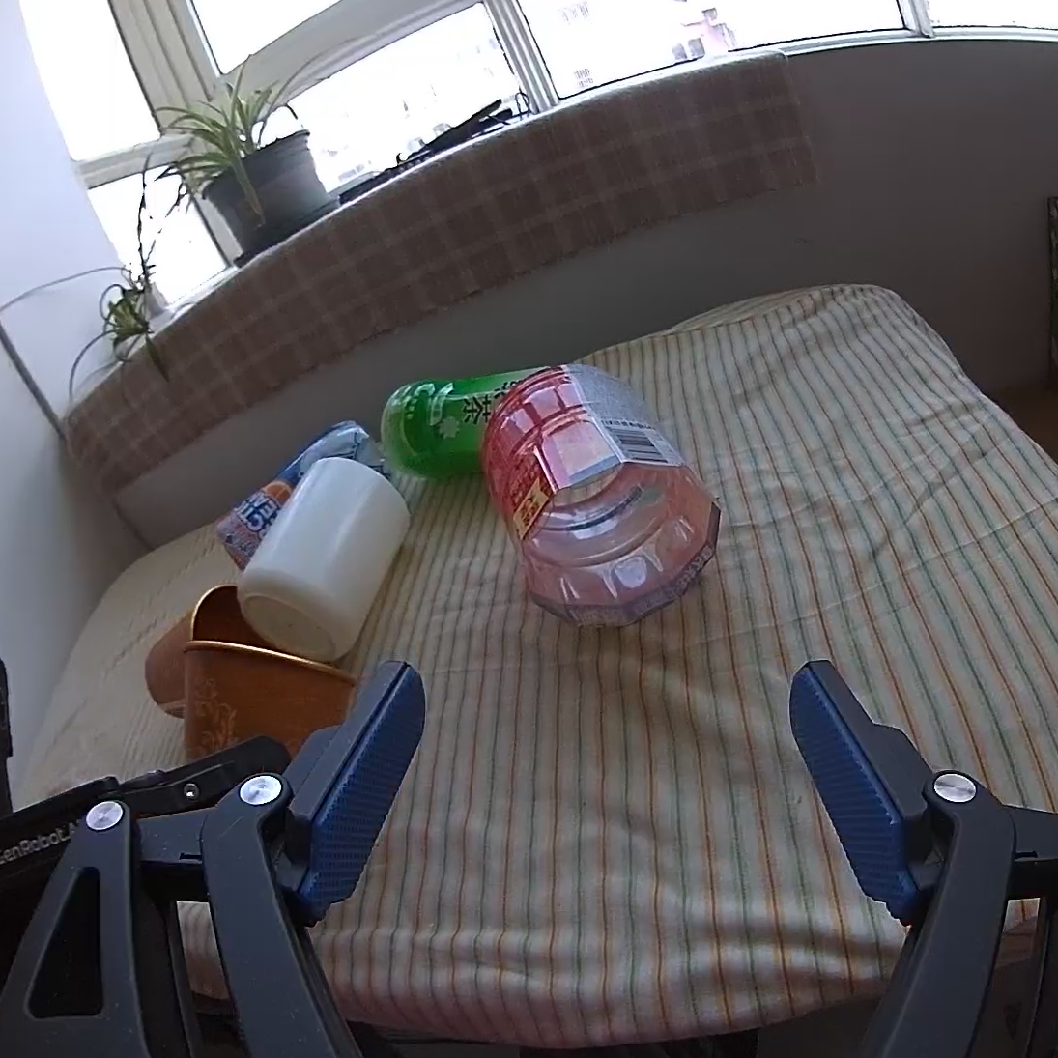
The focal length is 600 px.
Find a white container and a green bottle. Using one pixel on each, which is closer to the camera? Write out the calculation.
White container: pixel (310, 582), depth ≈ 25.9 cm
Green bottle: pixel (434, 420), depth ≈ 34.7 cm
Depths: 25.9 < 34.7
Answer: white container
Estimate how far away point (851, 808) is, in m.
0.079
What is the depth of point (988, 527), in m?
0.213
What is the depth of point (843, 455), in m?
0.276
